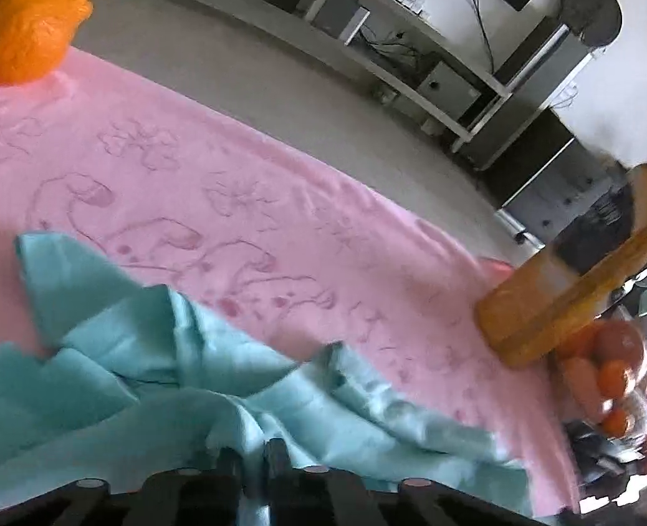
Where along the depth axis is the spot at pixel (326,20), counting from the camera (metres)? 1.875 metres.
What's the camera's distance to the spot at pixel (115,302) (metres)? 0.207 metres.
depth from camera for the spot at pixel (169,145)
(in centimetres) 35.4 centimetres.
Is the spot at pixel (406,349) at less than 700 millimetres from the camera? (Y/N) Y.
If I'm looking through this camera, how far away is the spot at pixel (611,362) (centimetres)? 42.9 centimetres.
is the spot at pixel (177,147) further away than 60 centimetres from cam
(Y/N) N.
